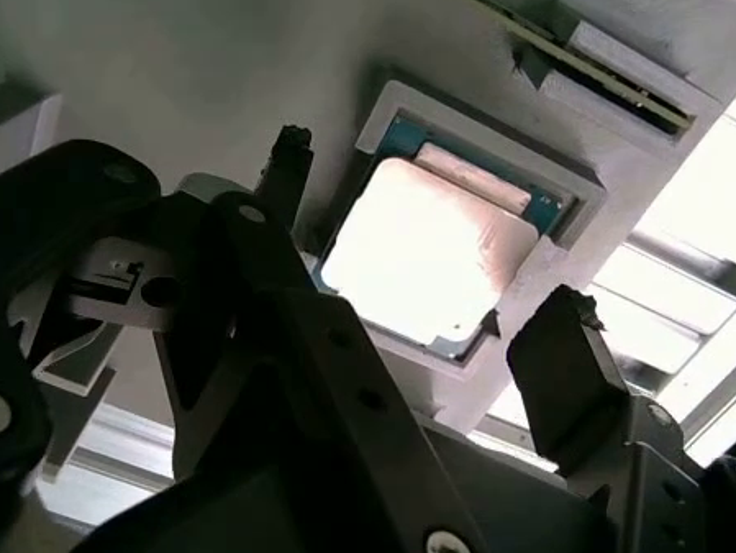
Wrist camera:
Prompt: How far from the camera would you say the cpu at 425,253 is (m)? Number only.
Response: 0.157

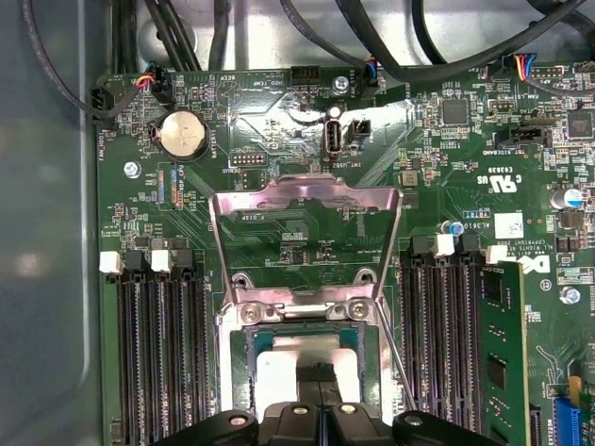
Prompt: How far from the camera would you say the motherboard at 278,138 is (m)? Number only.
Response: 0.169

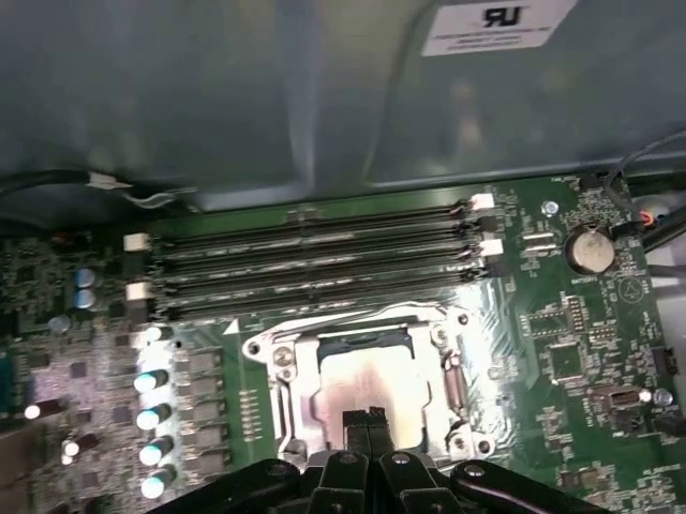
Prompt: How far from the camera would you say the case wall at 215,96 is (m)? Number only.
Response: 0.109

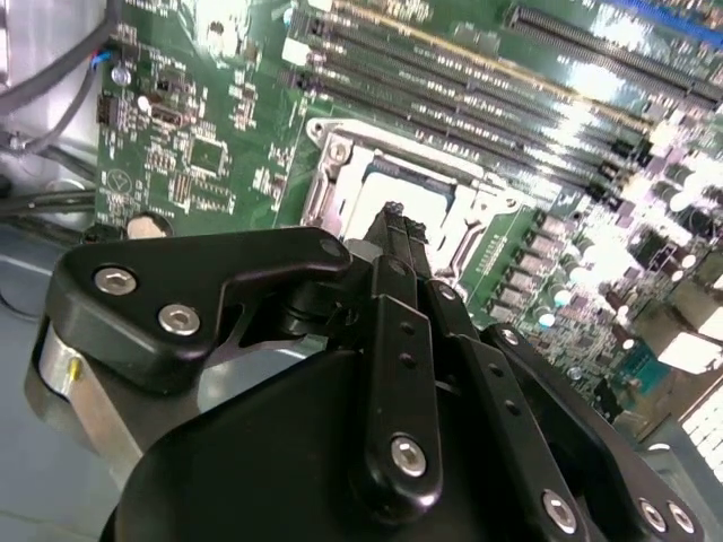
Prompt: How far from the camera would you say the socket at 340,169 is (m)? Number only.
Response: 0.202

